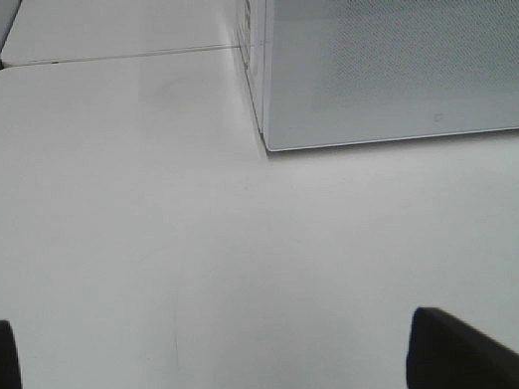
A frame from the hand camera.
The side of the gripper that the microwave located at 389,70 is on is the right.
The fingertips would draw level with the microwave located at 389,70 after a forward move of 38 cm.
